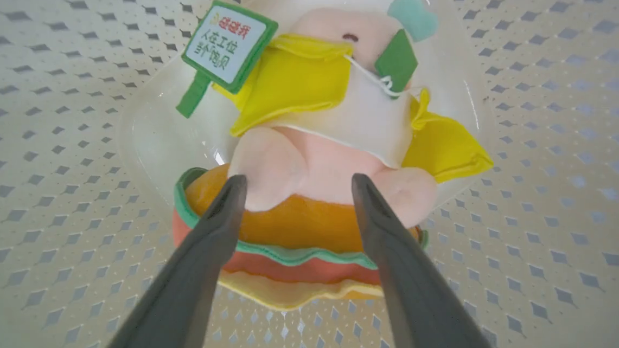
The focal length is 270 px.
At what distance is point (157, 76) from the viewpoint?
0.186m

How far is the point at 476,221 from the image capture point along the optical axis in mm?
177

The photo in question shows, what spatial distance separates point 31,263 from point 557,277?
253mm

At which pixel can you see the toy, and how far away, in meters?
(329, 156), 0.134 meters

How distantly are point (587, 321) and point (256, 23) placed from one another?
0.195 m

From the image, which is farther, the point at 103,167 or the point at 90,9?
the point at 103,167

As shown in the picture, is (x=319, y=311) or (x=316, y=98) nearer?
(x=316, y=98)

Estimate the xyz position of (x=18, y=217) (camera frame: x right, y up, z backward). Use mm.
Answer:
(-142, -22, -122)

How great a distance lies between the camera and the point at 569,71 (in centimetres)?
12.0

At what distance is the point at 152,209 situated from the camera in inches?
7.82

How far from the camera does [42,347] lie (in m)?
0.114

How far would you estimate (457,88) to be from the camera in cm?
18.4

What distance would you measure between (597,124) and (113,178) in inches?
10.94

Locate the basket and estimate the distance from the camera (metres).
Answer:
[42, 140], 0.135 metres

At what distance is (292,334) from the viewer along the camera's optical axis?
18.4 centimetres

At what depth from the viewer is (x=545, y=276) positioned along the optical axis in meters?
0.129

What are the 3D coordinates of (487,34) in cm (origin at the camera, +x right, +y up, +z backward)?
(10.3, 8.1, -15.0)

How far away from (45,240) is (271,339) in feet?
0.477
